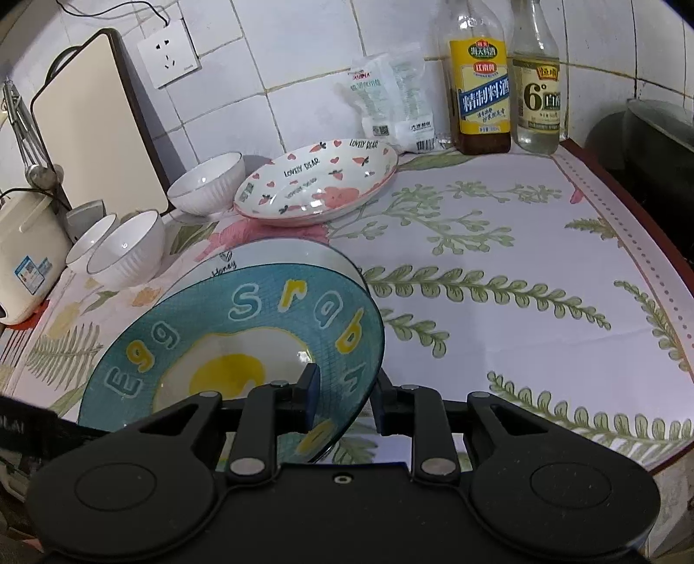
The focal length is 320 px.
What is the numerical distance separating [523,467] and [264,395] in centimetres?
7.1

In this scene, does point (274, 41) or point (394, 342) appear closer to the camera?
point (394, 342)

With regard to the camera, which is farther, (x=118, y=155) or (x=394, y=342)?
(x=118, y=155)

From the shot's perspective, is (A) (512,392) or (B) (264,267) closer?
(A) (512,392)

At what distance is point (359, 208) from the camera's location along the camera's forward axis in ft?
1.151

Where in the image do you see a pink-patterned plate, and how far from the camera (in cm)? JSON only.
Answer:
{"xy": [317, 182], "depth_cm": 39.9}

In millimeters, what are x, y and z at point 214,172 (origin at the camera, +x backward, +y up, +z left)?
(-448, 206, 204)

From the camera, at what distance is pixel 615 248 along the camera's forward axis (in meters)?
0.225

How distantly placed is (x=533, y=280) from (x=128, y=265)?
0.411 meters

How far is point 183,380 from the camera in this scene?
20.0cm

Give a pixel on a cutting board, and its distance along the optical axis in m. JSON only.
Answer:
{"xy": [91, 126], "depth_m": 0.372}

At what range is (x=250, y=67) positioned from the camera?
1.187ft

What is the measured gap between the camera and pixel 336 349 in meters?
0.180

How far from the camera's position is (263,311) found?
226mm

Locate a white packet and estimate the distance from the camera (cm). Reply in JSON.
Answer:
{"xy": [395, 100], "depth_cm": 36.0}

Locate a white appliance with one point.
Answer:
(26, 260)

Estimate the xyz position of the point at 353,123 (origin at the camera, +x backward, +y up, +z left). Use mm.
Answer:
(-430, 269, -14)

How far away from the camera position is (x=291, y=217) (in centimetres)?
32.2

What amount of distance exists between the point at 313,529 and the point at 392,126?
0.435 metres

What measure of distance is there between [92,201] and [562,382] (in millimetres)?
759

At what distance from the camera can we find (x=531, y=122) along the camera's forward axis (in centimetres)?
33.7
